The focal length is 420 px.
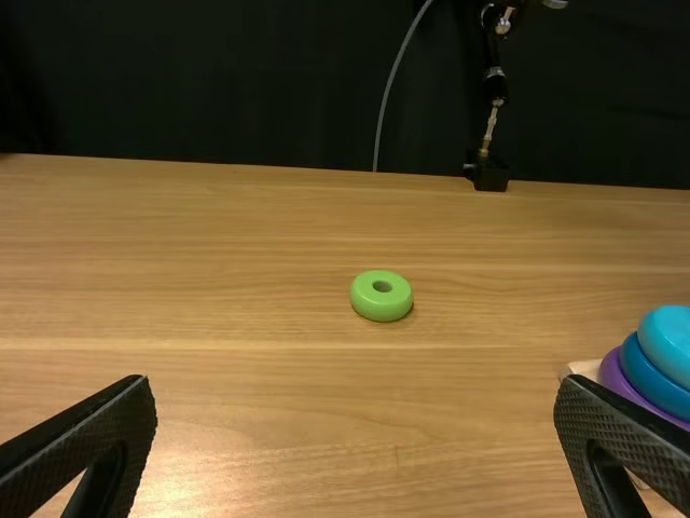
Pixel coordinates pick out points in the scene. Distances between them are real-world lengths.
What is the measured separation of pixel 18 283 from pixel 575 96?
0.758 metres

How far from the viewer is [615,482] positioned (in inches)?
2.59

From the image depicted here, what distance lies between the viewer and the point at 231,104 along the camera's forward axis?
24.44 inches

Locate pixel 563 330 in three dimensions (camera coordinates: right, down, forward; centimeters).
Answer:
(18.1, 6.2, 35.3)

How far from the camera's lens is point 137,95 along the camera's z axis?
0.604 meters

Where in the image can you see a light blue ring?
[670, 336]

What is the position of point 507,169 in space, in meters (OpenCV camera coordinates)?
(0.221, -0.121, 0.586)

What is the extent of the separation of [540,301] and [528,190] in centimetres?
27.8

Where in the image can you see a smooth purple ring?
(615, 378)

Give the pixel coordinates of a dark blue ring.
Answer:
(649, 380)

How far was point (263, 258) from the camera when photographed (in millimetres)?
406

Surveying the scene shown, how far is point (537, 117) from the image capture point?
67.3cm

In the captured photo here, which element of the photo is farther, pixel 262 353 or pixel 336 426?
pixel 262 353

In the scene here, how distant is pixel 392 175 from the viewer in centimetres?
61.5

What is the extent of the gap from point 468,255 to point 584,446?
1.261 ft

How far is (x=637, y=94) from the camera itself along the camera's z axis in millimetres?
668

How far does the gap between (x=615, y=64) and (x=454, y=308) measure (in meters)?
0.541

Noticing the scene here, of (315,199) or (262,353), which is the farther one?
(315,199)

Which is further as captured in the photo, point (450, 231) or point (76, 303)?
point (450, 231)

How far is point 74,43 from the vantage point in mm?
565
